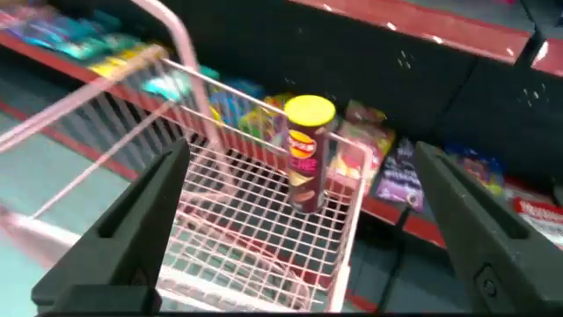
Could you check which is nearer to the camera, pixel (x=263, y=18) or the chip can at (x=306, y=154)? the chip can at (x=306, y=154)
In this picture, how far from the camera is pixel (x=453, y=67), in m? 0.699 metres
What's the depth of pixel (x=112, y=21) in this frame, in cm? 110.0 centimetres
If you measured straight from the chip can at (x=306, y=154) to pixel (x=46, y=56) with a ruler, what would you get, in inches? 44.4 inches
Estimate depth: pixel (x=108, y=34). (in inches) 42.3 inches
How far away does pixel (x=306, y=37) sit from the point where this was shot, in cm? 81.8 centimetres
